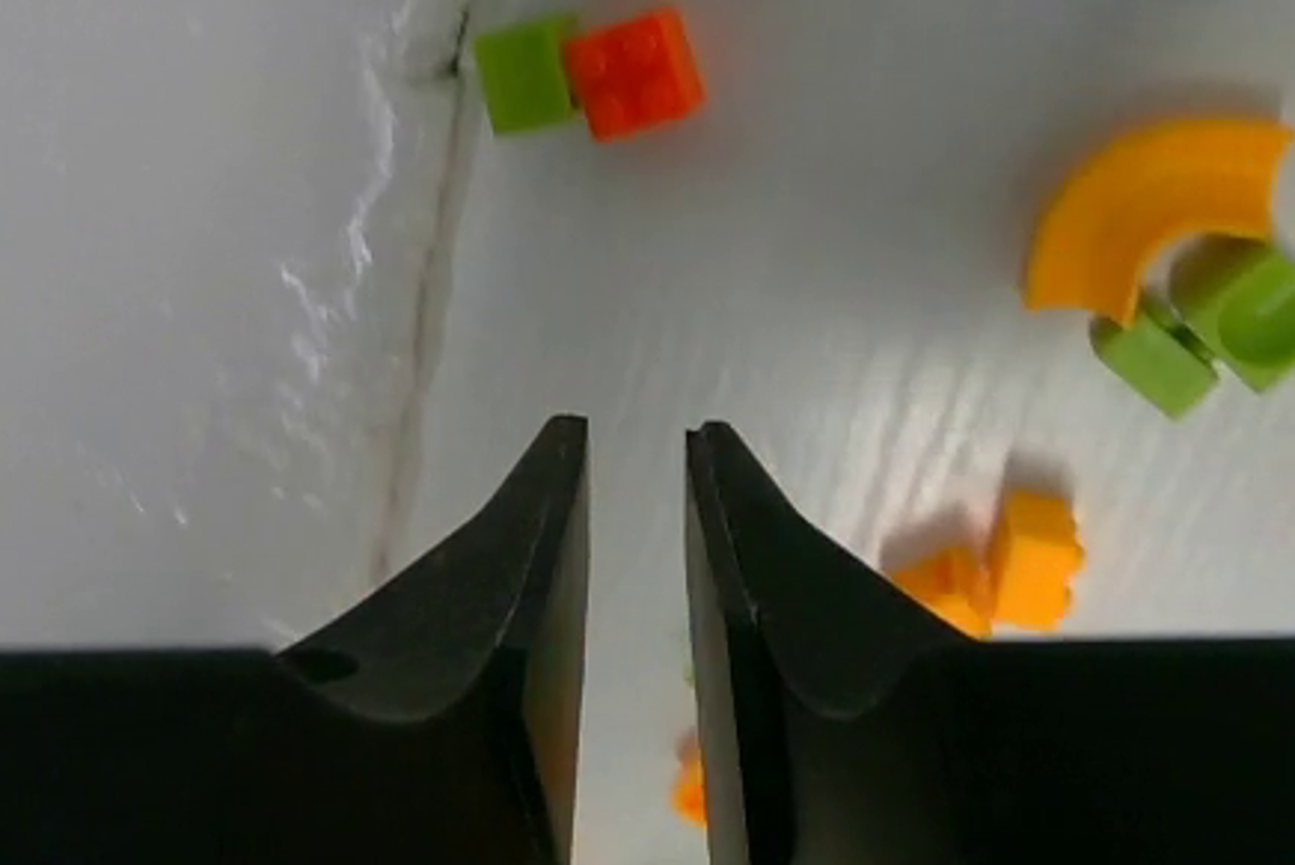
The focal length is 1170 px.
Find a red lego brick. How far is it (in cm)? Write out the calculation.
Position in the image: (631, 69)
Edge pixels: (576, 94), (692, 56)
Span in pixels = √((692 − 576)² + (94 − 56)²) = 122 px
True span ≈ 1.8 cm
Depth = focal length × true span / span in pixels = 1170 × 1.8 / 122 = 17.3 cm
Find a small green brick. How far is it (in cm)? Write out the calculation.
Position in the image: (521, 60)
Edge pixels: (522, 25), (542, 127)
Span in pixels = √((542 − 522)² + (127 − 25)²) = 104 px
True span ≈ 1.5 cm
Depth = focal length × true span / span in pixels = 1170 × 1.5 / 104 = 16.9 cm
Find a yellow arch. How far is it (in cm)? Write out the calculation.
Position in the image: (1159, 185)
Edge pixels: (1026, 288), (1287, 128)
Span in pixels = √((1287 − 1026)² + (288 − 128)²) = 306 px
True span ≈ 4.2 cm
Depth = focal length × true span / span in pixels = 1170 × 4.2 / 306 = 16.1 cm
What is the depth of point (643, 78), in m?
0.172
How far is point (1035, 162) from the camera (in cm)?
17.4
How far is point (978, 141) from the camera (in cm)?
17.5
